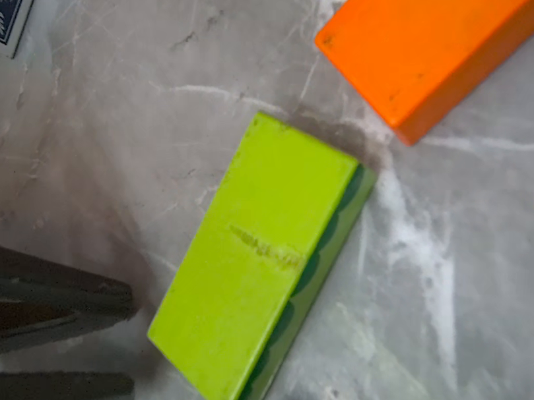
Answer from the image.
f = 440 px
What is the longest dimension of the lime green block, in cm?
Lengthwise, the lime green block comes in at around 5.7 centimetres.
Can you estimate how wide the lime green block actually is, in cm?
Edge to edge, the lime green block spans 3.1 centimetres.
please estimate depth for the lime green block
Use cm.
The distance from the camera to the lime green block is 9.4 centimetres.
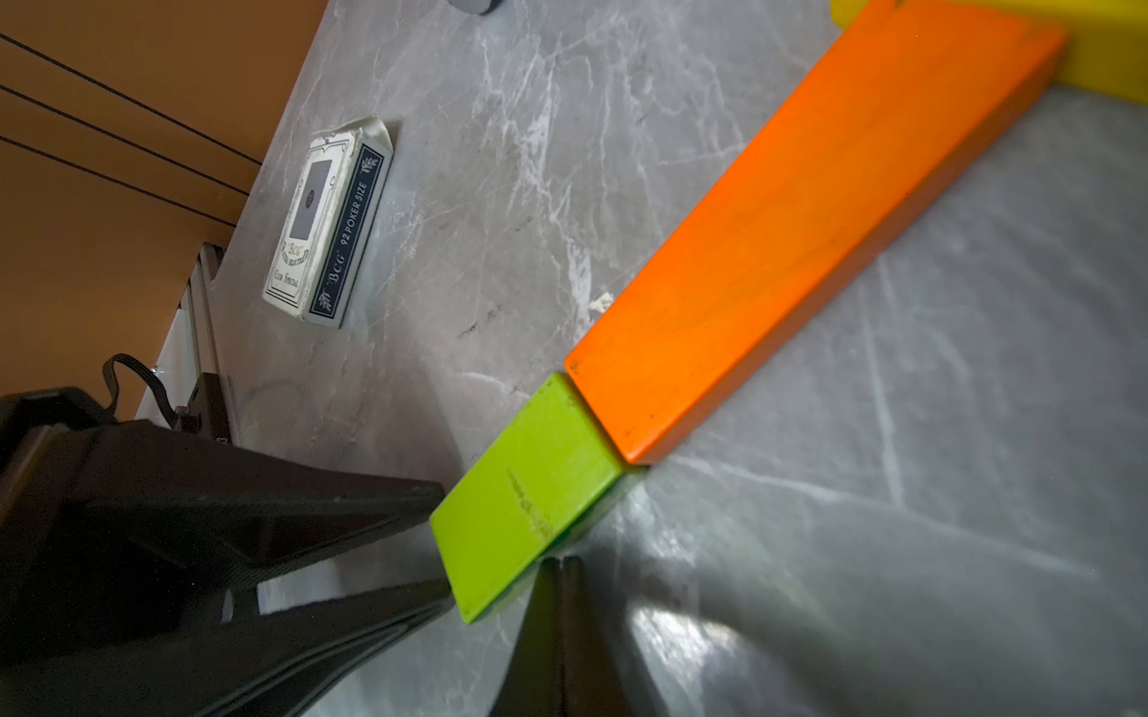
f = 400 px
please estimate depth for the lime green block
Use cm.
The distance from the camera to the lime green block is 9.3 centimetres.
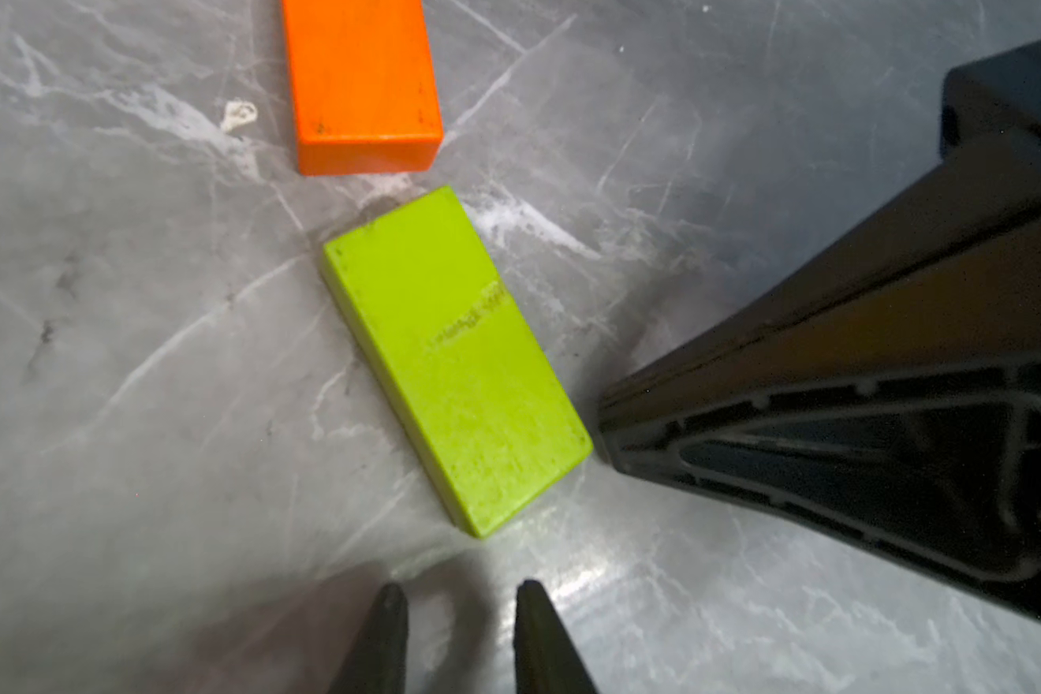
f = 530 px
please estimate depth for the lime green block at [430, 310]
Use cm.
The distance from the camera to the lime green block at [430, 310] is 10.1 centimetres.
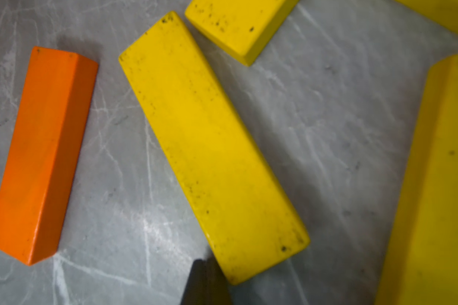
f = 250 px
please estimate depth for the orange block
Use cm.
The distance from the camera to the orange block is 11.3 centimetres.
